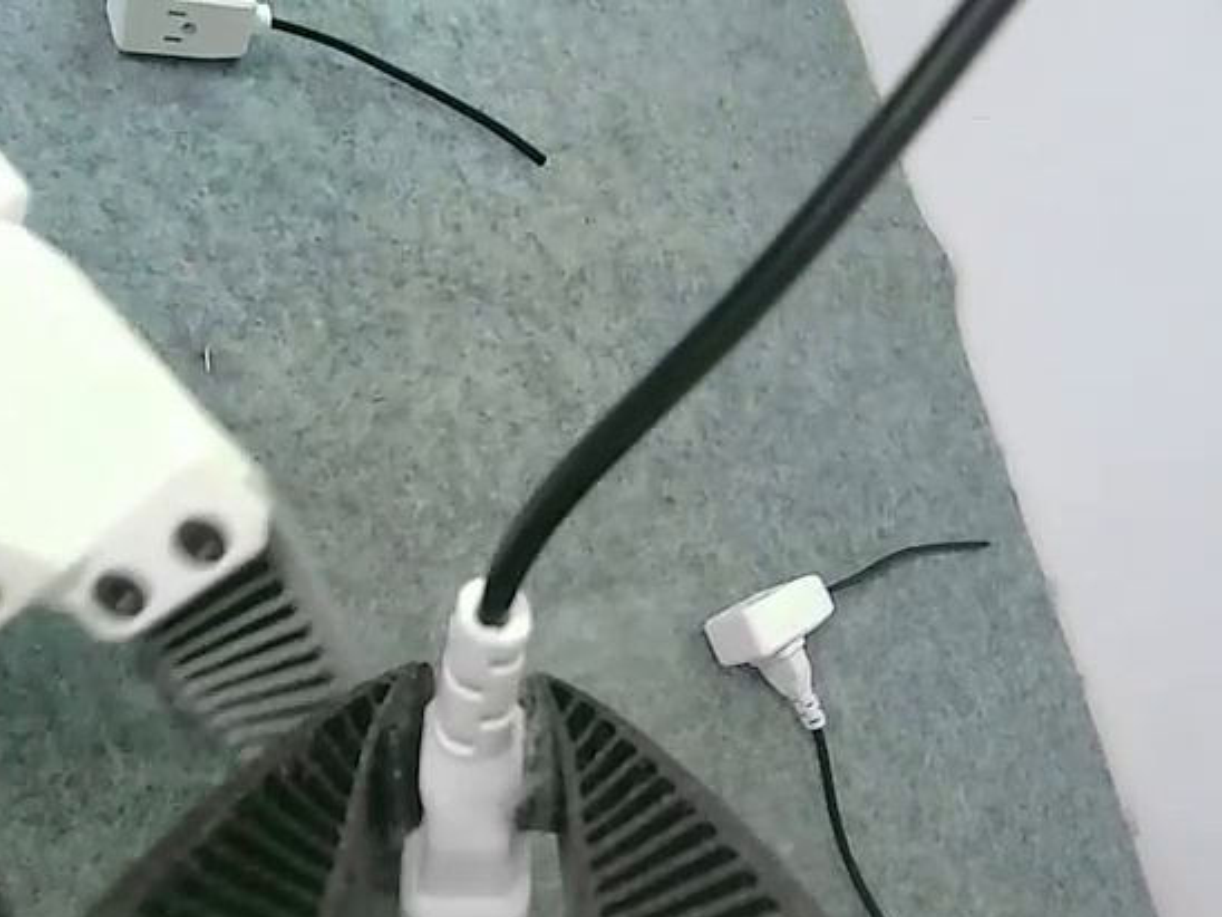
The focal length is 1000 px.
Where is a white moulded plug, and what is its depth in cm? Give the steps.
Location: (467, 860)
Edges: (420, 757), (525, 757)
Apparent size = 525 - 420 = 105 px
True size: about 1.1 cm
Distance = focal length * true size / apparent size = 1000 * 1.1 / 105 = 10.5 cm
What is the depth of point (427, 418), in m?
0.386
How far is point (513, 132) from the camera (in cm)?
44.8
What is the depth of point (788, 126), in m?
0.531
